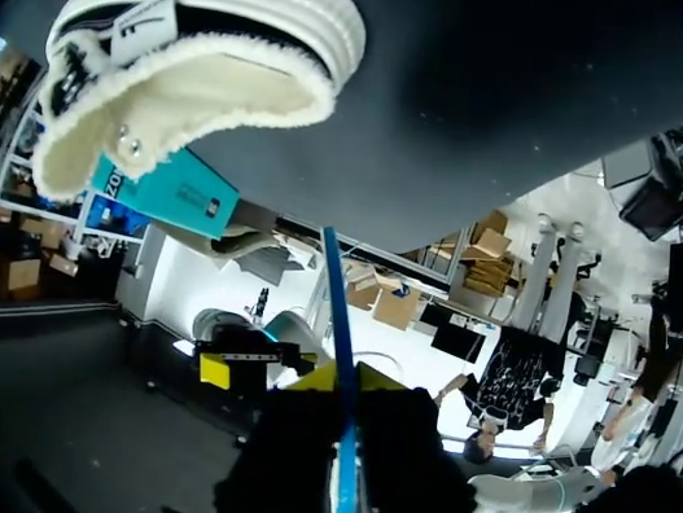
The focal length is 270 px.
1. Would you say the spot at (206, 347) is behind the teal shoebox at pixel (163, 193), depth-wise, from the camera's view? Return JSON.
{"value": false}
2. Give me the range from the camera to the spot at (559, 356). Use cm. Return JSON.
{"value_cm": 129.0}
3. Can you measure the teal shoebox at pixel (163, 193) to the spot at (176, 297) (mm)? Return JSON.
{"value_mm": 3837}
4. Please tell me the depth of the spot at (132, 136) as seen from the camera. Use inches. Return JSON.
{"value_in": 4.9}
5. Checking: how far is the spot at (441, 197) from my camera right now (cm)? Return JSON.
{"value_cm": 25.9}
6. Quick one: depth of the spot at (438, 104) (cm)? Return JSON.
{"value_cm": 13.4}
